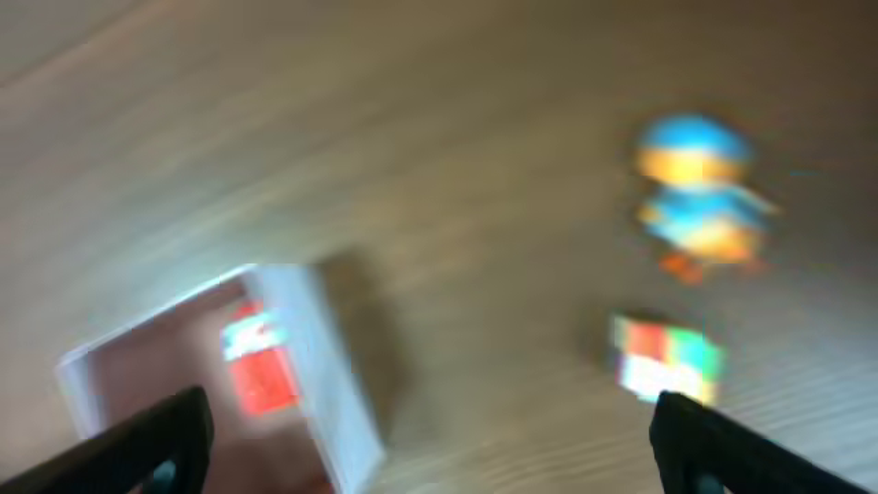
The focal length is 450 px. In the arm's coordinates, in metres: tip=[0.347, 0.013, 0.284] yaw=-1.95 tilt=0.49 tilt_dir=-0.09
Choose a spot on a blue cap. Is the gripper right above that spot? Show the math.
Blue cap: at (681, 132)
Going straight down, the gripper lands at: (489, 300)
Offset right in the image ≈ 0.153 m
Offset up in the image ≈ 0.137 m
Image right, in the arm's axes = (cos(yaw), sin(yaw)) = (cos(-1.95), sin(-1.95)) = (-0.370, -0.929)
Image up, in the arm's axes = (-sin(yaw), cos(yaw)) = (0.929, -0.370)
Move = offset right * image right + offset up * image up = 0.153 * (-0.370, -0.929) + 0.137 * (0.929, -0.370) = (0.071, -0.193) m
Target = tip + move = (0.347, 0.013) + (0.071, -0.193) = (0.418, -0.180) m
Distance to move = sqrt(0.071^2 + (-0.193)^2) = 0.206 m
Lined up (within 0.02 m)? 0.206 >= 0.02, so no
